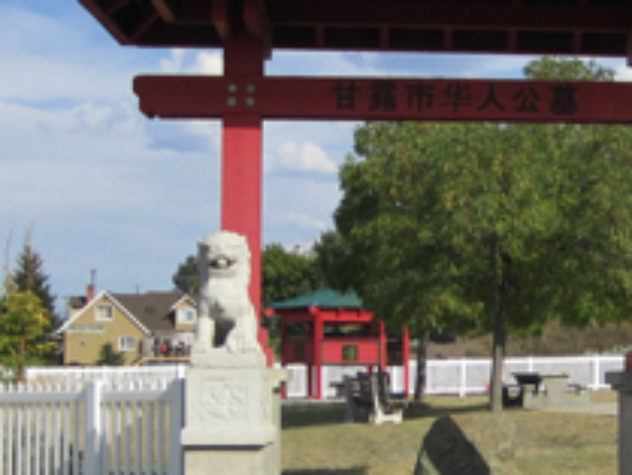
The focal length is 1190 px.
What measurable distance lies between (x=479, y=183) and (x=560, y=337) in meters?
26.4

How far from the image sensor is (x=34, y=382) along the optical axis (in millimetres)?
17518

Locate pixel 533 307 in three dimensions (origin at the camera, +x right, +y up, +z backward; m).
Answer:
(3.95, -1.26, -21.33)

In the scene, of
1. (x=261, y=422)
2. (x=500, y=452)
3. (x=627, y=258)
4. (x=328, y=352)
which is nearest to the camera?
(x=261, y=422)

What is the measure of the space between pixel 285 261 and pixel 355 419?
43.5 metres

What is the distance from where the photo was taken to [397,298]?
21.2 meters

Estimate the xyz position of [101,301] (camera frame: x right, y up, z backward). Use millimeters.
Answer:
(-11967, -3570, -69523)

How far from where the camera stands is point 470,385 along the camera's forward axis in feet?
99.0

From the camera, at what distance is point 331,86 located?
9.32 meters

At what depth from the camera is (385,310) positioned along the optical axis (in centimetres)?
2155

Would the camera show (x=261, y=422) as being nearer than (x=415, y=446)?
Yes

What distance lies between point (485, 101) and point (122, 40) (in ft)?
10.9

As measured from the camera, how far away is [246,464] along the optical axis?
8.34m

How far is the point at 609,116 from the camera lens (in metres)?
9.09

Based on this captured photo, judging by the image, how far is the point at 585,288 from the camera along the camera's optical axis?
20393 mm

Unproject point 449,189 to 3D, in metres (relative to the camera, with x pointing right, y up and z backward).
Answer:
(2.23, 0.81, -19.71)

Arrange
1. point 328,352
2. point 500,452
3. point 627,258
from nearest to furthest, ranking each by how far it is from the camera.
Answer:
point 500,452, point 627,258, point 328,352

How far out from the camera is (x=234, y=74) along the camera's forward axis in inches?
369

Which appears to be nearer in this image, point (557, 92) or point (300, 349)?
point (557, 92)

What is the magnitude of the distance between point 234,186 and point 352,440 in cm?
940

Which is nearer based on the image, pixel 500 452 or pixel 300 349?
pixel 500 452

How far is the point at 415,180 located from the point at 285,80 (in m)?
11.6

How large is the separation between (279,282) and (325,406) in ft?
126
